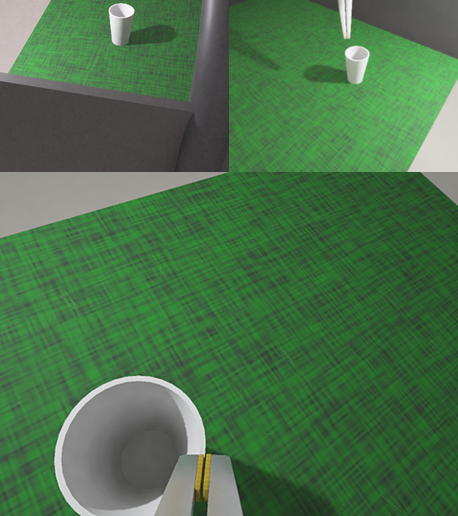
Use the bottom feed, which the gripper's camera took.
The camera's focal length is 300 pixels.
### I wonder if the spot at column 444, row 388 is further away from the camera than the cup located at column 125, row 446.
yes

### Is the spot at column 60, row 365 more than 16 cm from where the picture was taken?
yes

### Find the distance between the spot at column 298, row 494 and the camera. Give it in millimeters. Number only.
268

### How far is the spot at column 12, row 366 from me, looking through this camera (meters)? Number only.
0.274

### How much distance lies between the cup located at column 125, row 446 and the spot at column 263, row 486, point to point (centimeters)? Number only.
12.8

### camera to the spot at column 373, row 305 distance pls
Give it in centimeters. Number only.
37.5

